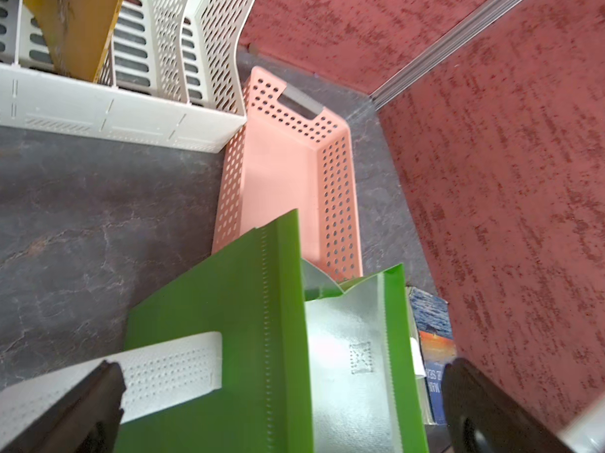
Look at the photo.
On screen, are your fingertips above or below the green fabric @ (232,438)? above
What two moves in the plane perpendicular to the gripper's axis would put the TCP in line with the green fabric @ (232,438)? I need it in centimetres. left by 2.3 cm and down by 7.6 cm
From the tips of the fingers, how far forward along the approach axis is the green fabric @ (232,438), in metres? 0.025 m
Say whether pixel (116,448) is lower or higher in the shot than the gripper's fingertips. lower
